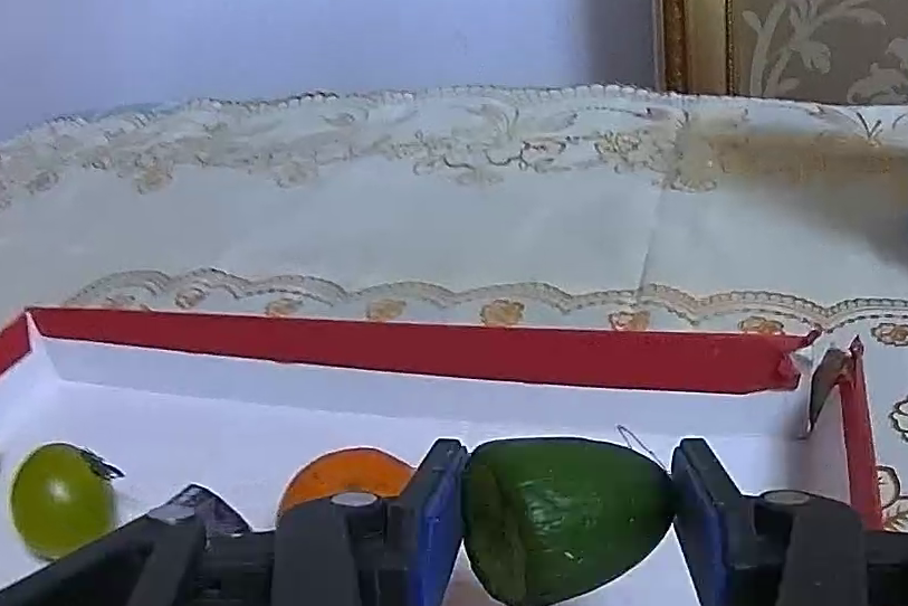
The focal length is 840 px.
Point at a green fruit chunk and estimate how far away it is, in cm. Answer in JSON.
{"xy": [556, 517], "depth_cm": 11.8}
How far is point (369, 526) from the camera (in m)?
0.095
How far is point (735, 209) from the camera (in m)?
0.419
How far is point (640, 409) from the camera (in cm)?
25.9
